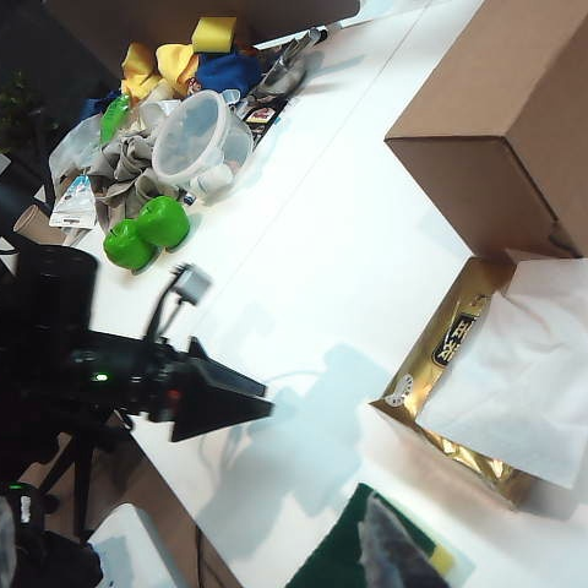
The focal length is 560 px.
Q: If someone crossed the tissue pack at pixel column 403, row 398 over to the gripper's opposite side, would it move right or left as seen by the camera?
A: left
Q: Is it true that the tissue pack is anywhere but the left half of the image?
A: yes
